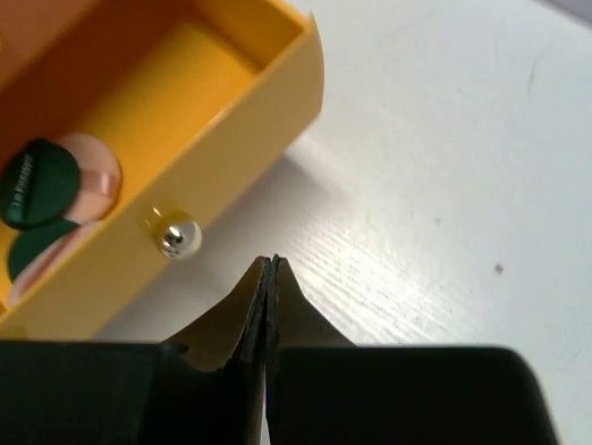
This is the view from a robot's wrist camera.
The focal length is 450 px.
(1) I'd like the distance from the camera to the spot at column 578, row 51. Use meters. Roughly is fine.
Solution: 0.36 m
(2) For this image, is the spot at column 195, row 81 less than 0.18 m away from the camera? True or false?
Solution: false
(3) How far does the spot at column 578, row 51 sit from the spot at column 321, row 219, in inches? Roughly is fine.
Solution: 10 in
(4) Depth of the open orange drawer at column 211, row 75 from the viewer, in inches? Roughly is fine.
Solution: 11 in
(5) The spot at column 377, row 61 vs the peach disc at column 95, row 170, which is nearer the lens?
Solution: the peach disc at column 95, row 170
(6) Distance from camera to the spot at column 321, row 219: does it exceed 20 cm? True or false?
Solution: true
